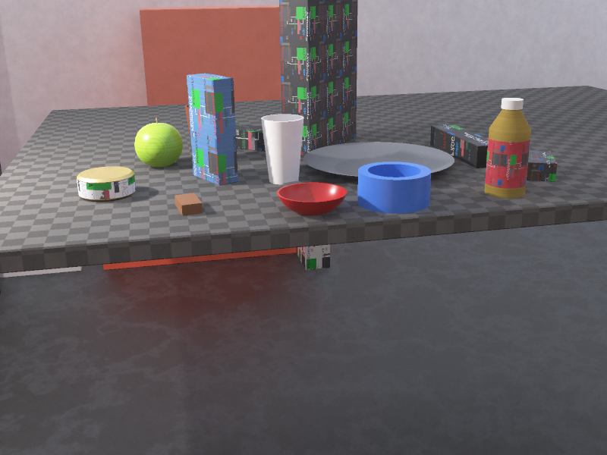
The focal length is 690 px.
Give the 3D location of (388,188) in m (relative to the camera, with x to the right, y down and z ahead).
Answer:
(0.116, -0.054, 0.950)

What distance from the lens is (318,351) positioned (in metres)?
2.02

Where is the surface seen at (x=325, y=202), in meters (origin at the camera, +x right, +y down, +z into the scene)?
(0.029, -0.034, 0.925)

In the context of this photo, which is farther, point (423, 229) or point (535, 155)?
point (535, 155)

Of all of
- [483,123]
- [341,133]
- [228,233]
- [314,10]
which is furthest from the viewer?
[483,123]

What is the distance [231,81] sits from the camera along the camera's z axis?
3.511ft

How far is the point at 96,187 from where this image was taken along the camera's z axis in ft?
3.34

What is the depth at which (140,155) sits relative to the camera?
47.09 inches

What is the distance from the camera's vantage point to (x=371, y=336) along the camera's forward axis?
6.916ft

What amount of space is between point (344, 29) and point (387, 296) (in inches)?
48.87

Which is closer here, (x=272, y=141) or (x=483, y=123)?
(x=272, y=141)

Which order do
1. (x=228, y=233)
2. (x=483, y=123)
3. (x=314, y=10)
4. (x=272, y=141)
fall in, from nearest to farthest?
1. (x=228, y=233)
2. (x=272, y=141)
3. (x=314, y=10)
4. (x=483, y=123)

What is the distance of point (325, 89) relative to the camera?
50.78 inches

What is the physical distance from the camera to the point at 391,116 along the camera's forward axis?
5.479ft

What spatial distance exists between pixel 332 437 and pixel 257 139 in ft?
2.46

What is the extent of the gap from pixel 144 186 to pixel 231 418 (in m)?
0.81

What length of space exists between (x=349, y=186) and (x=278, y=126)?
0.15m

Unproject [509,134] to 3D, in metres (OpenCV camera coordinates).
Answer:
(0.294, -0.133, 0.991)

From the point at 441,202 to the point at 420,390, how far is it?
944mm

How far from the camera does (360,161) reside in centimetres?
123.2

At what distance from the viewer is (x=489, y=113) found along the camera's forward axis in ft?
5.55

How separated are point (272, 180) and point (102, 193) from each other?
0.869ft

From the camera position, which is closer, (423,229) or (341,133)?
(423,229)
